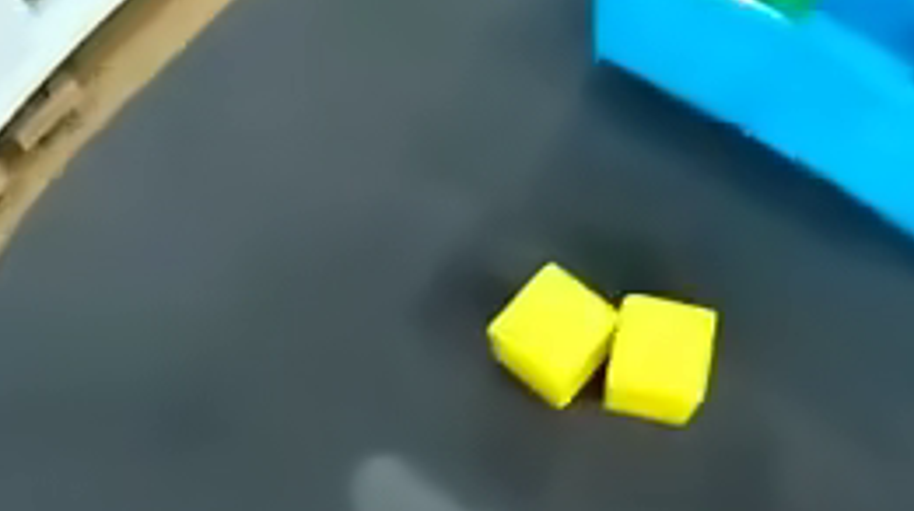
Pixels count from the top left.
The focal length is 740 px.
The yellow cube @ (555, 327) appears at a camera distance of 23 centimetres.
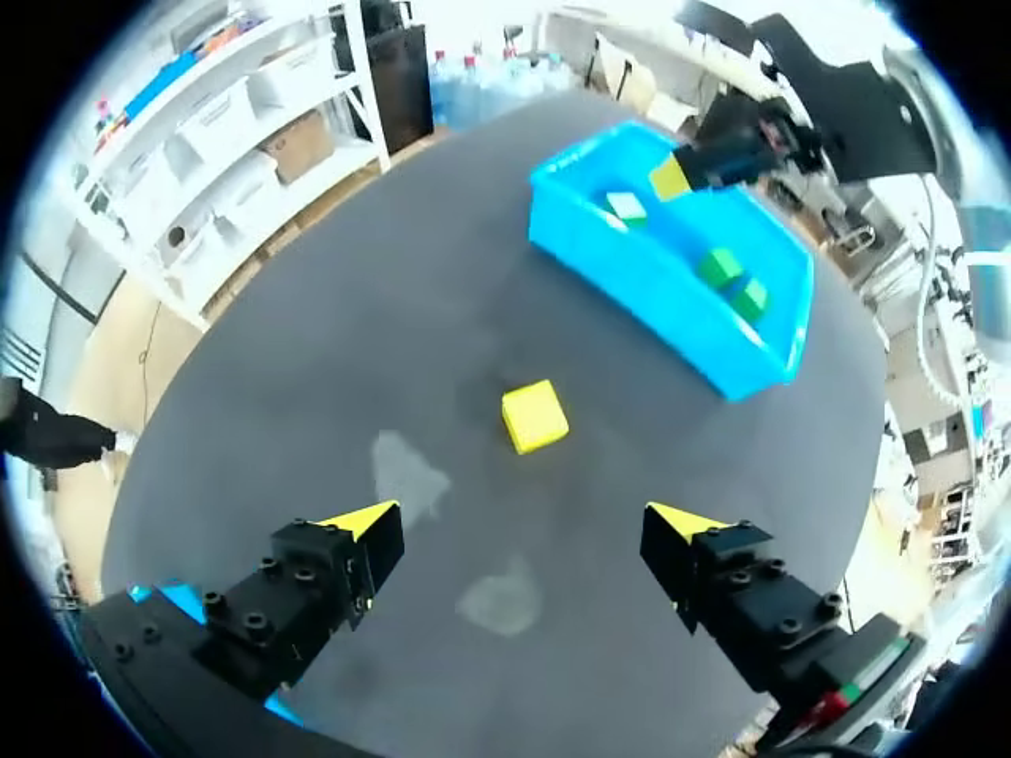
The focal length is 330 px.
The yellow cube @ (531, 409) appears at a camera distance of 19 centimetres.
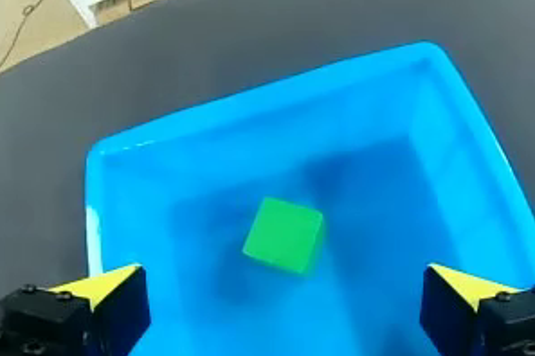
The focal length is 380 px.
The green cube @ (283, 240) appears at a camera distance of 17 centimetres.
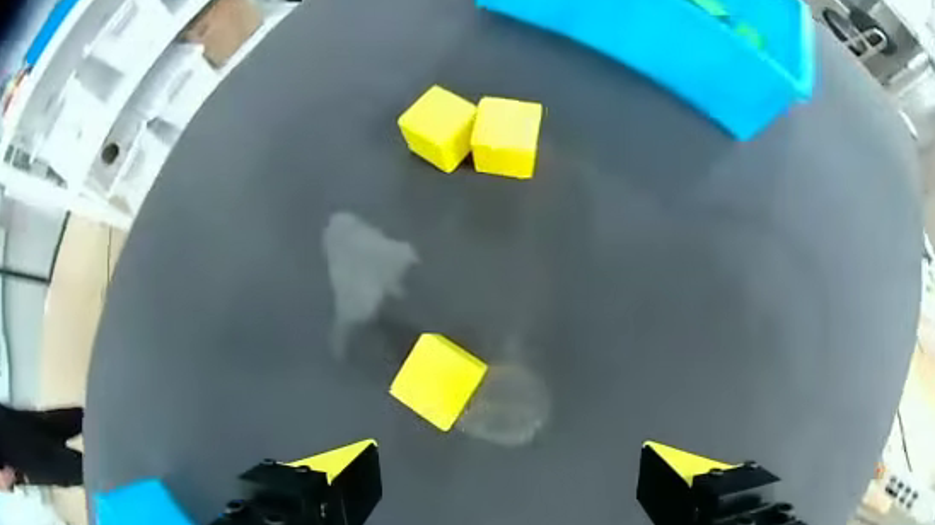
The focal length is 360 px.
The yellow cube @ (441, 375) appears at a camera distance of 14 centimetres.
